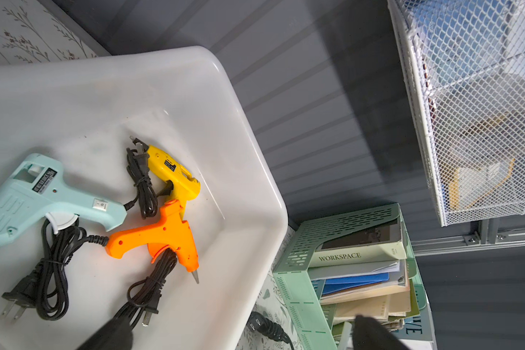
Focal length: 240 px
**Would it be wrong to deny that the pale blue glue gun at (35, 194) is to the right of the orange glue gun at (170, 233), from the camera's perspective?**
no

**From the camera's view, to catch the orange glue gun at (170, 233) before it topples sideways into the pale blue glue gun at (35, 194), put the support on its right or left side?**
left

